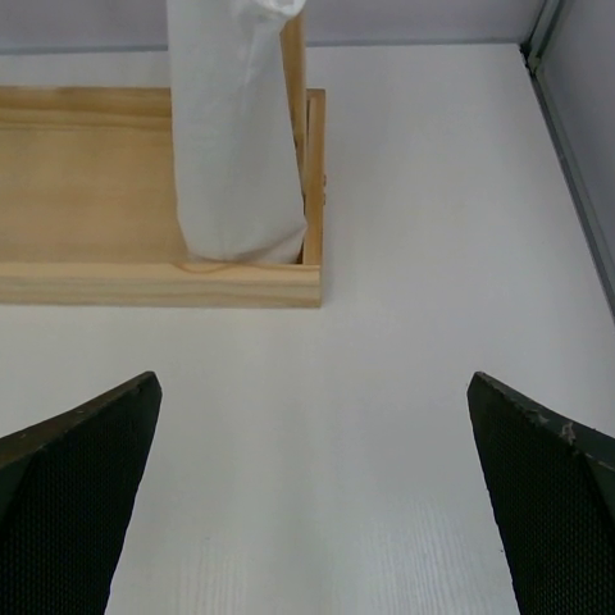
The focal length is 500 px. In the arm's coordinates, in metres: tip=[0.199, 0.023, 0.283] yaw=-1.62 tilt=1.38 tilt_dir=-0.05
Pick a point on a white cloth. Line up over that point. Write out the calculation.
White cloth: pixel (235, 153)
Spot straight below the gripper: (316, 509)
Gap right in the image ≈ -0.047 m
Gap up in the image ≈ 0.168 m
Image right, in the arm's axes = (cos(yaw), sin(yaw)) = (cos(-1.62), sin(-1.62)) = (-0.049, -0.999)
Image up, in the arm's axes = (-sin(yaw), cos(yaw)) = (0.999, -0.049)
Move = gap right · image right + gap up · image up = -0.047 · (-0.049, -0.999) + 0.168 · (0.999, -0.049) = (0.170, 0.039) m
Target = tip + move = (0.199, 0.023) + (0.170, 0.039) = (0.369, 0.062) m
Distance to move = √(0.170² + 0.039²) = 0.174 m
Lined up before the move (within 0.02 m)? 0.174 ≥ 0.02, so no
